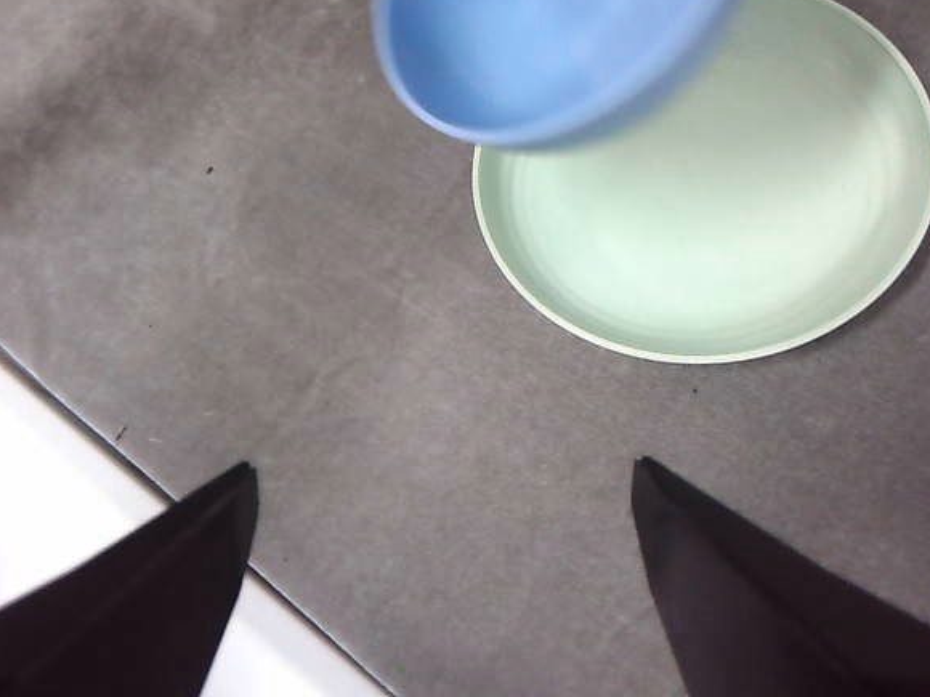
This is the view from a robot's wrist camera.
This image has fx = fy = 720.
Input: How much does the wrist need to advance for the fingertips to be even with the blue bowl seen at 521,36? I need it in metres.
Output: 0.228
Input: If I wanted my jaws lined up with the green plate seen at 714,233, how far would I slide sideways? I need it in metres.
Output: right: 0.126
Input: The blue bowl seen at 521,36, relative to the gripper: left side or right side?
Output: right
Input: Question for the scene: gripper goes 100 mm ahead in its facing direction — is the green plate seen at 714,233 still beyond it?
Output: yes
